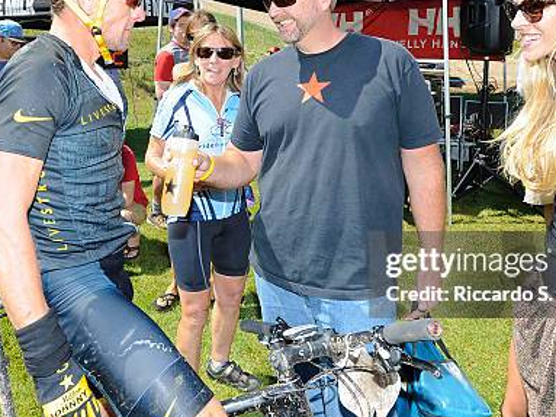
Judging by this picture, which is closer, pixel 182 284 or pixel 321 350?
pixel 321 350

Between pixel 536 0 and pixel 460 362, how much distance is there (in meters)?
3.19

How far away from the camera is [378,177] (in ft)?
8.90

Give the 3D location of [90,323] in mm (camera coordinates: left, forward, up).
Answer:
(577, 2050, -352)

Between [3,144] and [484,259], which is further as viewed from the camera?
[484,259]

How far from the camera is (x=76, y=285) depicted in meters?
2.17

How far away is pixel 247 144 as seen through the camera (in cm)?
314

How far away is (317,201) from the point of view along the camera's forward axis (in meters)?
2.74

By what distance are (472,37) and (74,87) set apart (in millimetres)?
6881

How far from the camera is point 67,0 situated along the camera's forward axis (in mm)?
2210

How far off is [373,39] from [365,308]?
1.14 metres

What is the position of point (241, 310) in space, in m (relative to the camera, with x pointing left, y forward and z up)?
(0.31, 5.63, -0.86)

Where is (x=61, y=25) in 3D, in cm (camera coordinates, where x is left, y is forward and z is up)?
(74, 222, 62)

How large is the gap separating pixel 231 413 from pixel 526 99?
4.69ft

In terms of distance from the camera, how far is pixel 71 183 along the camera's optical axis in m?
2.17

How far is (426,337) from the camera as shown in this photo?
1.75 meters

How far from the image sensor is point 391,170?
275 centimetres

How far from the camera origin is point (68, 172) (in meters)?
2.14

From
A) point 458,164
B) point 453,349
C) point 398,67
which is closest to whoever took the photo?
point 398,67

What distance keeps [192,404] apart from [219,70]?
8.83ft

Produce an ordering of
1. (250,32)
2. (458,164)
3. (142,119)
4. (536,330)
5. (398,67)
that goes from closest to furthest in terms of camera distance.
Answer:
(536,330) < (398,67) < (458,164) < (142,119) < (250,32)

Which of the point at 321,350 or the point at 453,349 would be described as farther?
the point at 453,349

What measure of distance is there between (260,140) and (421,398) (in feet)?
4.61
